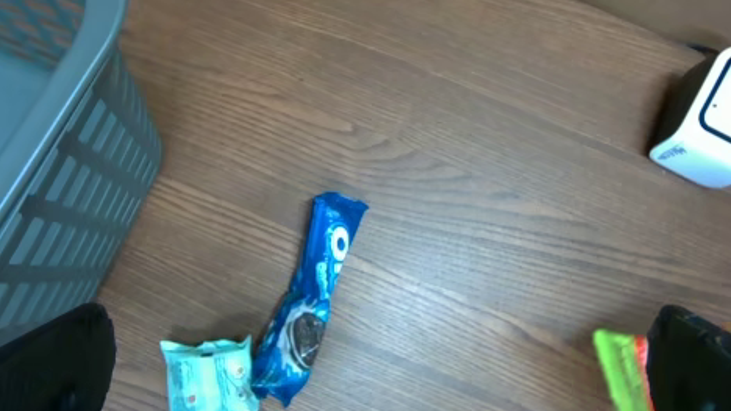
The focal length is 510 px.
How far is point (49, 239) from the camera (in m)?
0.288
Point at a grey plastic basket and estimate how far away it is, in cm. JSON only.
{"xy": [16, 139], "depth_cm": 21.5}
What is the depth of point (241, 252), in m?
0.472
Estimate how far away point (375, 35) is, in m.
0.555
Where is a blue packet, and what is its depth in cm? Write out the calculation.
Position in the image: (289, 346)
Edges: (272, 394), (343, 197)
Apparent size = sqrt((343 - 272)^2 + (394 - 197)^2) = 209 px
Actual size ≈ 17.8 cm
Distance = focal length * actual size / apparent size = 510 * 17.8 / 209 = 43.4 cm
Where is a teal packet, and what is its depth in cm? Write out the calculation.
Position in the image: (213, 400)
Edges: (168, 389), (249, 385)
Apparent size = sqrt((249 - 168)^2 + (389 - 385)^2) = 81 px
Actual size ≈ 6.7 cm
Distance = focal length * actual size / apparent size = 510 * 6.7 / 81 = 42.2 cm
